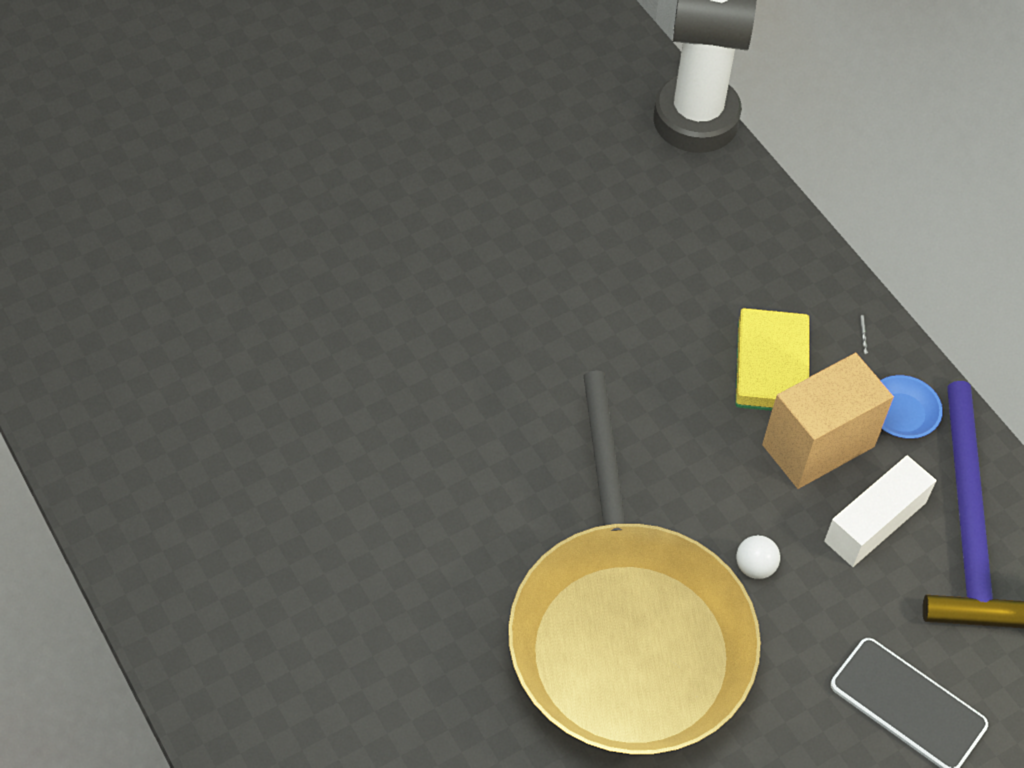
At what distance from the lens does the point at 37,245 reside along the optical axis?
195.3 centimetres

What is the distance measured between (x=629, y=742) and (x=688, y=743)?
67mm

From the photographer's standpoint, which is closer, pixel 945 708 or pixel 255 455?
pixel 945 708

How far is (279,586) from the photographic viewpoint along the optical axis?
68.04 inches

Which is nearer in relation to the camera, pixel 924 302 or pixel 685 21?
pixel 685 21

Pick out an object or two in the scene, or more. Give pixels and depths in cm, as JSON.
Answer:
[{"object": "hammer", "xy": [971, 532], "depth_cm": 175.7}, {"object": "block", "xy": [879, 511], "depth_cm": 174.1}]

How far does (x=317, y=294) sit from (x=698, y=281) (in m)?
0.425

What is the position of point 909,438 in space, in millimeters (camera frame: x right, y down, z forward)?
(421, 58, 1845)

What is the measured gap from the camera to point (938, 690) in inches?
66.08

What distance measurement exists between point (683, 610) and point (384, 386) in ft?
1.320

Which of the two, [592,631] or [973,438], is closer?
[592,631]

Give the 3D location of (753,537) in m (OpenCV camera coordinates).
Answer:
(0.240, 0.153, 1.733)

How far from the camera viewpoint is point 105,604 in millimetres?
1712

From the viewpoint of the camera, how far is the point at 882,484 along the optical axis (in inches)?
69.24

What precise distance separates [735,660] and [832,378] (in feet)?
1.002

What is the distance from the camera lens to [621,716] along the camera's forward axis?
1.659m

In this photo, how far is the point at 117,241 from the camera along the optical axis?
6.428ft

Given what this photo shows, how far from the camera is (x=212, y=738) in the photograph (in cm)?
163.9
